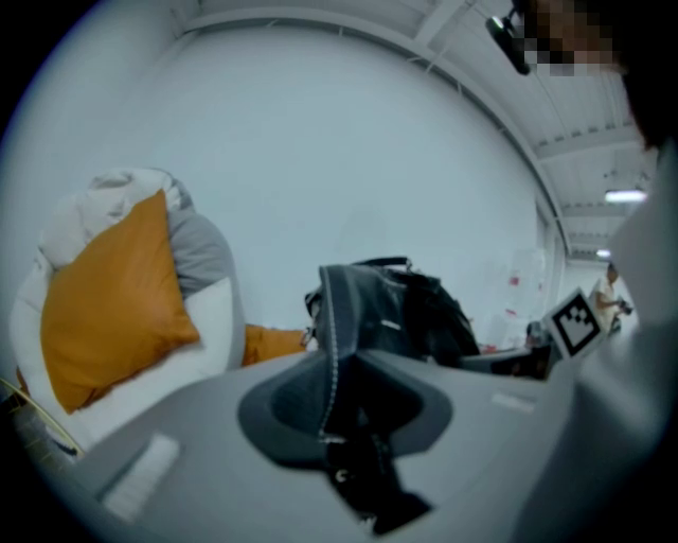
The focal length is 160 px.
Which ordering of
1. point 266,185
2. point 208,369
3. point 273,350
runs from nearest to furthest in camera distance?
point 208,369 → point 273,350 → point 266,185

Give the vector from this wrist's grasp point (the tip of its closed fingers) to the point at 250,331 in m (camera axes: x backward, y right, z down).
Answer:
(-0.352, -0.299, 0.137)

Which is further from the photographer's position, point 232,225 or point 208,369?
point 232,225

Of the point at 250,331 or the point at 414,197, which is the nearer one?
the point at 250,331

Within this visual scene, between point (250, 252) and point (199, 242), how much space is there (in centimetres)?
26.6

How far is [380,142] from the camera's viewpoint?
613 mm

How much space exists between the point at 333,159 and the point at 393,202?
12.48 inches

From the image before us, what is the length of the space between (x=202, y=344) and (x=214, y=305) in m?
0.078

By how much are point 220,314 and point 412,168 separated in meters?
0.921

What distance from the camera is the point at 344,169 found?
0.598 meters

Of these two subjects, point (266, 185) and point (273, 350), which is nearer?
point (273, 350)

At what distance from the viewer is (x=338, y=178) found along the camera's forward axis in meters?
0.599

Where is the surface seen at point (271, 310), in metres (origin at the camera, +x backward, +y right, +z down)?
(-0.577, -0.263, 0.144)

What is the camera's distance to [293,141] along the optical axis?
0.541 metres

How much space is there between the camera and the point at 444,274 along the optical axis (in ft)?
2.478

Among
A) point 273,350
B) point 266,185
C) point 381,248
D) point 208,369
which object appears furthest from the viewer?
point 381,248

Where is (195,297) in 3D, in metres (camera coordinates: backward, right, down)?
(-0.254, -0.291, 0.050)

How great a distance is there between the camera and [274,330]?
50.8 cm

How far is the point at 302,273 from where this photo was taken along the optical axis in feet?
1.967

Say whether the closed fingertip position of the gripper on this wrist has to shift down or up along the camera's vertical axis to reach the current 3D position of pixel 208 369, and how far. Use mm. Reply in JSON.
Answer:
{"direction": "down", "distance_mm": 122}

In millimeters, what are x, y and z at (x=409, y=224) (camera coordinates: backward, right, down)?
(-683, 315, -222)

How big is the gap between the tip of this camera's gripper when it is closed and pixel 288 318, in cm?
54.7

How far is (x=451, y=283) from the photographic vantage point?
30.47 inches

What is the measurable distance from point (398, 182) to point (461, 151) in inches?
24.56

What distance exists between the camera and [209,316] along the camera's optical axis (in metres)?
0.251

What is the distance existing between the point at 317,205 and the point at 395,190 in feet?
1.185

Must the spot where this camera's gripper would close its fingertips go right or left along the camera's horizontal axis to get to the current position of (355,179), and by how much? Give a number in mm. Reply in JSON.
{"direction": "right", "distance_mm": 54}
